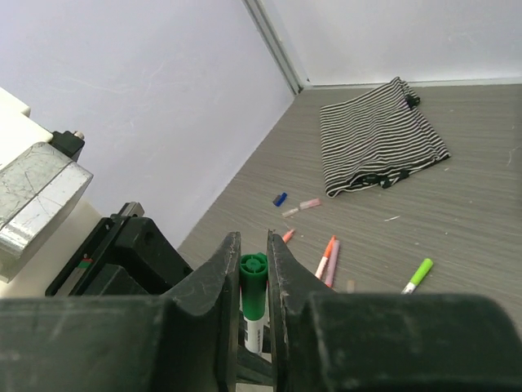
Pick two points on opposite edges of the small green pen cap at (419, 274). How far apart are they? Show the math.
Physical size ≈ 4.1 cm
Edges: (413, 284), (430, 260)
Size in the image = √((430 - 413)² + (284 - 260)²) = 29 px
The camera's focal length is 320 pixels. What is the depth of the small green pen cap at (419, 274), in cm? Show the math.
Depth = focal length × physical size / size in the image = 320 × 4.1 / 29 = 45.2 cm
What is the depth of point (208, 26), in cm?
75.2
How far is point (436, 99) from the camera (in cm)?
63.0
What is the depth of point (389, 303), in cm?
3.4
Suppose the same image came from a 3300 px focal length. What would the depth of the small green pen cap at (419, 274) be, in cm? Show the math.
Depth = focal length × physical size / size in the image = 3300 × 4.1 / 29 = 466.6 cm
